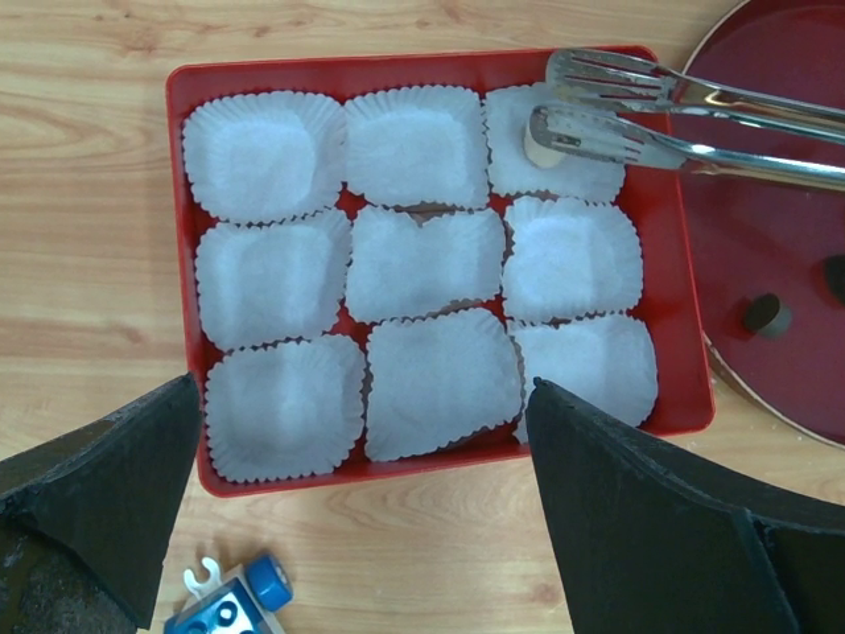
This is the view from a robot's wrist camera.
1. Suppose the blue toy block at (x=235, y=601) stays put and the gripper edges left from the camera's view. Does the gap between them shrink?
yes
2. After exchanging the two side halves of this picture, would the right half contain the blue toy block at (x=235, y=601)?
yes
3. Were the red tray at (x=180, y=198) exchanged with an item placed at the very middle of the picture, in which direction, right or left, would the item be carried?
left
4. If you slide a card upward over the picture from the bottom, which of the cream chocolate at (x=541, y=148) or the blue toy block at (x=235, y=601) disappears later?
the cream chocolate
